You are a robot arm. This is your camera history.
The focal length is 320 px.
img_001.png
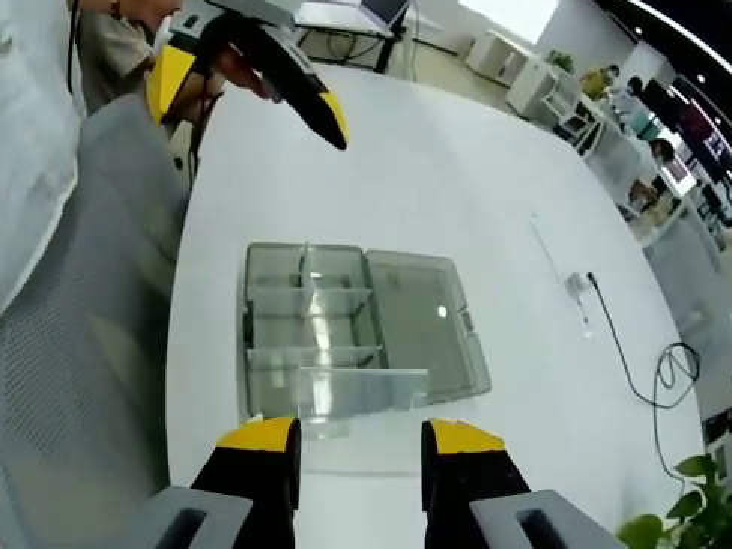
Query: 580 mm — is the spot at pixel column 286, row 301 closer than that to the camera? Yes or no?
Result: Yes
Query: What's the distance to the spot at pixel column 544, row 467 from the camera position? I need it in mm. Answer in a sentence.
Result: The spot at pixel column 544, row 467 sits 294 mm from the camera.
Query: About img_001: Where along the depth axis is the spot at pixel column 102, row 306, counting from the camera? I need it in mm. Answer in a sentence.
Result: Seen from the camera, the spot at pixel column 102, row 306 lies at a depth of 208 mm.
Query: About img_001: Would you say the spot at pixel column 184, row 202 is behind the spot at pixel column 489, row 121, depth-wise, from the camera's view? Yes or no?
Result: No
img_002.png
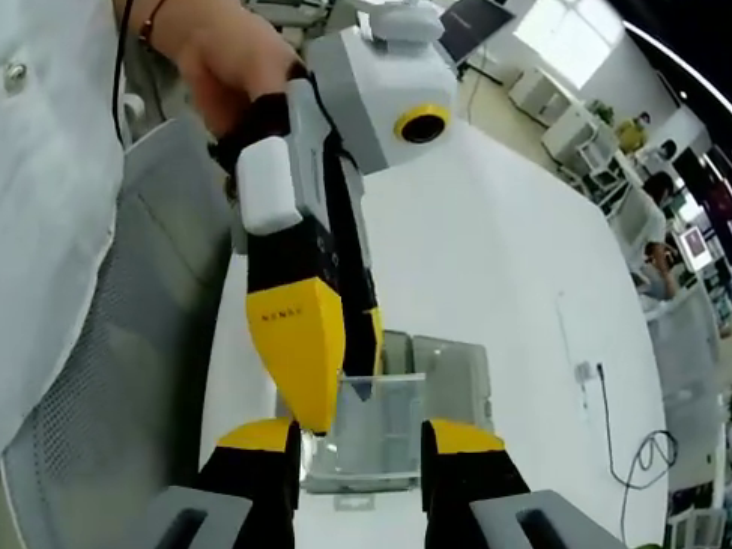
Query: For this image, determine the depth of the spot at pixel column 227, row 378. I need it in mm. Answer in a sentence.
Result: The camera is separated from the spot at pixel column 227, row 378 by 278 mm.
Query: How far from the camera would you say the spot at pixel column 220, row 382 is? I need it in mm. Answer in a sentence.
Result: The distance between the lens and the spot at pixel column 220, row 382 is 273 mm.
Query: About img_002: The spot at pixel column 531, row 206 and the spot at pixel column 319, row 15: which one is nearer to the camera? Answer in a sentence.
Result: Between the spot at pixel column 531, row 206 and the spot at pixel column 319, row 15, the one that comes first in depth is the spot at pixel column 531, row 206.
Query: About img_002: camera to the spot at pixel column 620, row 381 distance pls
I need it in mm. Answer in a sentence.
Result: The z-distance from the camera to the spot at pixel column 620, row 381 is 538 mm.
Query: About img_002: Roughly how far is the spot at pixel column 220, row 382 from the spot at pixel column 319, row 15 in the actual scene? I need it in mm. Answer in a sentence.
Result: From the spot at pixel column 220, row 382 to the spot at pixel column 319, row 15 it is 2756 mm.
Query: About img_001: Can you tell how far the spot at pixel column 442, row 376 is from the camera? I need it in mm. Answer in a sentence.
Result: Looking through the camera, the spot at pixel column 442, row 376 is about 299 mm away.
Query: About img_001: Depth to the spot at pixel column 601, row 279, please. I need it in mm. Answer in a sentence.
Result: From the lens, the spot at pixel column 601, row 279 is about 548 mm away.
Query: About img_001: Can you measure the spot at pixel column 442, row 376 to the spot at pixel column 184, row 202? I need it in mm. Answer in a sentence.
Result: The spot at pixel column 442, row 376 and the spot at pixel column 184, row 202 sit about 371 mm from each other.
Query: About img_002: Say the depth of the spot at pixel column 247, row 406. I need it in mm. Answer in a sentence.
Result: The distance between the camera and the spot at pixel column 247, row 406 comes out to 272 mm.
